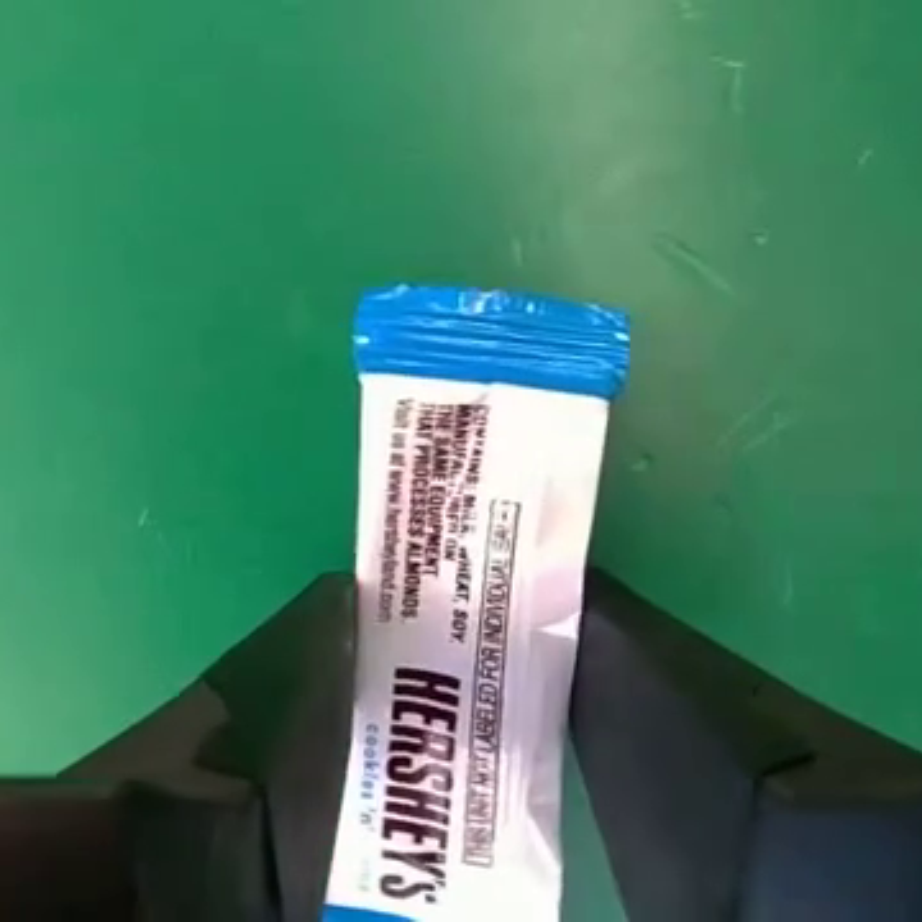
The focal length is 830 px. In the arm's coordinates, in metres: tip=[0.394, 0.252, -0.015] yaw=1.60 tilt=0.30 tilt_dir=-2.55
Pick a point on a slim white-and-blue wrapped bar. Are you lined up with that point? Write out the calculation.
Slim white-and-blue wrapped bar: at (467, 669)
Going straight down, the gripper lands at: (466, 613)
Offset right in the picture ~ 0.001 m
Offset up in the picture ~ -0.003 m
Picture right, in the arm's axes = (cos(yaw), sin(yaw)) = (cos(1.60), sin(1.60)) = (-0.029, 1.000)
Picture up, in the arm's axes = (-sin(yaw), cos(yaw)) = (-1.000, -0.029)
Move = offset right * picture right + offset up * picture up = 0.001 * (-0.029, 1.000) + (-0.003) * (-1.000, -0.029) = (0.003, 0.001) m
Goal = tip + move = (0.394, 0.252) + (0.003, 0.001) = (0.397, 0.253) m
Length of the move = sqrt(0.003**2 + 0.001**2) = 0.003 m
Lined up (within 0.02 m)? 0.003 < 0.02, so yes
